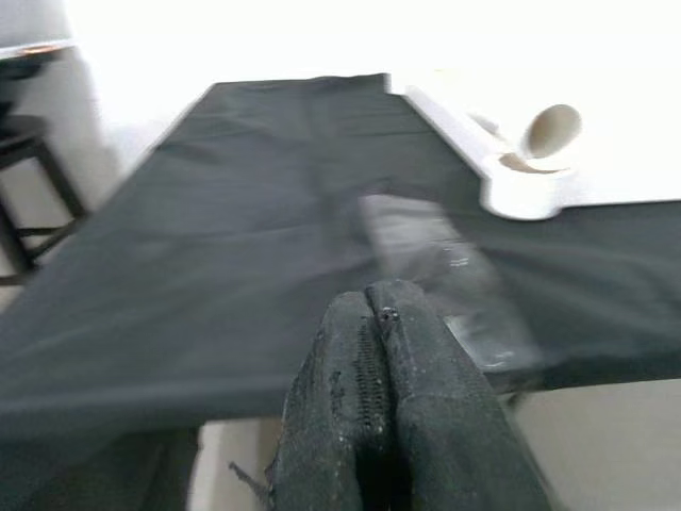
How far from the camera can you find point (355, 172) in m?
0.419

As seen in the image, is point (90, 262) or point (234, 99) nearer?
point (90, 262)

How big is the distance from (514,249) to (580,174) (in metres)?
0.097

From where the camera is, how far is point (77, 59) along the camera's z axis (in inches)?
33.44

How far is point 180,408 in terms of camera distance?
19.2 cm

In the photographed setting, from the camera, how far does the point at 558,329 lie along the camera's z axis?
0.759 feet

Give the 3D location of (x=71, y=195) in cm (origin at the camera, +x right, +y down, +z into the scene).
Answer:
(-55.5, -12.0, 87.5)

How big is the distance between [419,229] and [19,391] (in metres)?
0.251

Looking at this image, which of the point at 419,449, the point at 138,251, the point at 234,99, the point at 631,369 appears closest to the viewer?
the point at 419,449

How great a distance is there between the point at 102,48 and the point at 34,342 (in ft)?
2.730

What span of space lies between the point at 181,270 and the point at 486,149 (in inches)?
10.67

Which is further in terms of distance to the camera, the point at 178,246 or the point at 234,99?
the point at 234,99

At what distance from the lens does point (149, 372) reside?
204 mm

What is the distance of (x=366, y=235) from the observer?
1.015 feet

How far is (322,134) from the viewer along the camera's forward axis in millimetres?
542

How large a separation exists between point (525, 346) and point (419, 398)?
179 millimetres

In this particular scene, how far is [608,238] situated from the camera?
30.8 cm

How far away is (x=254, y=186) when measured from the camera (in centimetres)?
39.0

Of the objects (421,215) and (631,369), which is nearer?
(631,369)

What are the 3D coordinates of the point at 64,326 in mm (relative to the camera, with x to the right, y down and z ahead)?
(-152, 39, 233)

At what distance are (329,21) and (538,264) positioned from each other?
30.69 inches

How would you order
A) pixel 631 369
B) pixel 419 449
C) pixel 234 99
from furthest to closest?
1. pixel 234 99
2. pixel 631 369
3. pixel 419 449

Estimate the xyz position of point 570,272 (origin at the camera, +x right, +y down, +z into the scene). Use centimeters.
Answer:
(14.4, 1.1, 27.7)
